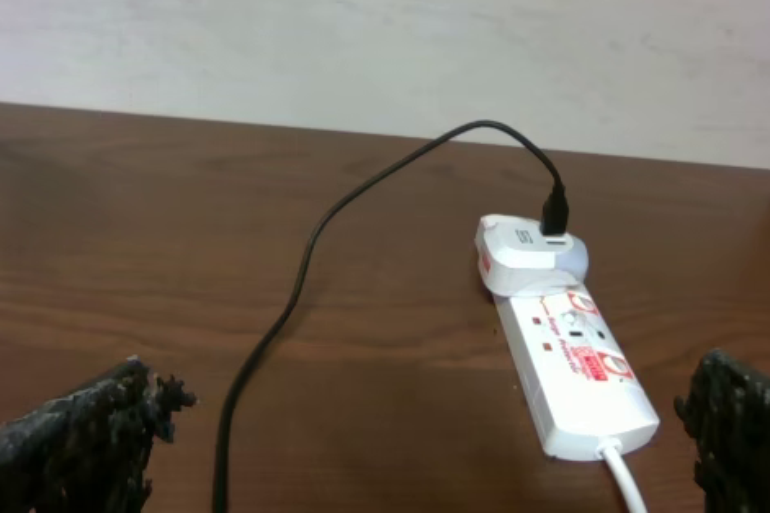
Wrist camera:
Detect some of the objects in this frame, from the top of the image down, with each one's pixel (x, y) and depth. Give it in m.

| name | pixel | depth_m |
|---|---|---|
| black USB cable | [555, 214] | 0.354 |
| white plug adapter | [584, 397] | 0.285 |

